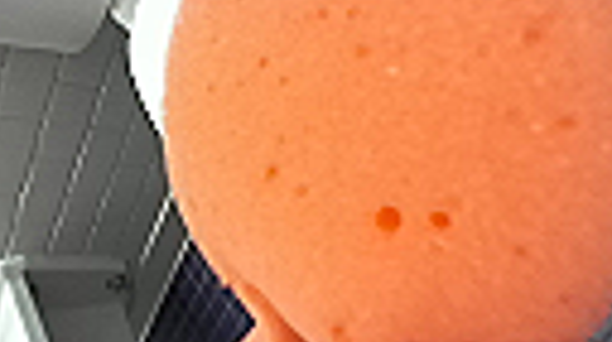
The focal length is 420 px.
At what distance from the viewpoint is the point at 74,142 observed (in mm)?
761

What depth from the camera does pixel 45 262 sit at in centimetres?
84.5

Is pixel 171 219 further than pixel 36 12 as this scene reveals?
Yes

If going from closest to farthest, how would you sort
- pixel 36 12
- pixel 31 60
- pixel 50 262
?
pixel 36 12
pixel 31 60
pixel 50 262

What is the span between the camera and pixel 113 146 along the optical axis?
2.685ft

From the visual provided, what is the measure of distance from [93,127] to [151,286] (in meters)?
0.53

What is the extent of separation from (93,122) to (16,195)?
0.19m

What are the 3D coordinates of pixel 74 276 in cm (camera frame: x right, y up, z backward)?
(-50.7, -23.3, -89.4)

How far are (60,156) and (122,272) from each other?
1.150 ft

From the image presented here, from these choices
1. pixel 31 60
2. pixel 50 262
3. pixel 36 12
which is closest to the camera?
pixel 36 12

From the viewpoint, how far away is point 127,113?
0.80 meters

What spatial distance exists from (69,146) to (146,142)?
0.15 metres

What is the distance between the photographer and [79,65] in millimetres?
690

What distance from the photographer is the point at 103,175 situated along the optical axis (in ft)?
2.76

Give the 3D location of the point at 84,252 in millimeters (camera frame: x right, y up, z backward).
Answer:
(-499, -185, -919)

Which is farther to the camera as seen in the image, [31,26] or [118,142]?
[118,142]

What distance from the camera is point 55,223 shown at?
2.728 ft

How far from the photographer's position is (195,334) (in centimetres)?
105.4

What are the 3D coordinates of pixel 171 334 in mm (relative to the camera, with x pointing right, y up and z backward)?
(-363, -440, -1119)

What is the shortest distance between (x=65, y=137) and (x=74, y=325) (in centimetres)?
45.3

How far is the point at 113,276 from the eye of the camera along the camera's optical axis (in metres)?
0.96

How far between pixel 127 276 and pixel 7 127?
50.9 cm
